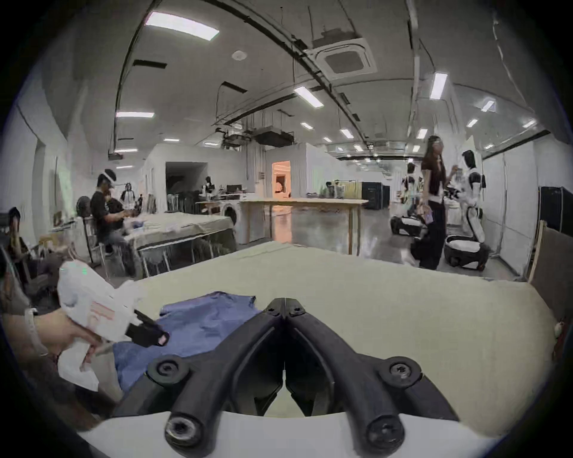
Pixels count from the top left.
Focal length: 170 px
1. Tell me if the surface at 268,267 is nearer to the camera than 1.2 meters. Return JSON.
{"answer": true}
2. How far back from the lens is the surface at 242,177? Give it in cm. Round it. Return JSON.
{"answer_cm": 790}
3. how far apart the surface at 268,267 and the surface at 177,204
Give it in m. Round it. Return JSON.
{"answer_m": 6.74}
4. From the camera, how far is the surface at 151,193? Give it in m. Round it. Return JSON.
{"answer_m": 5.50}
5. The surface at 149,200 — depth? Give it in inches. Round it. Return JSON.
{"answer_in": 207}
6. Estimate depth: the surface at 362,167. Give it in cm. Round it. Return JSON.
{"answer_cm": 822}
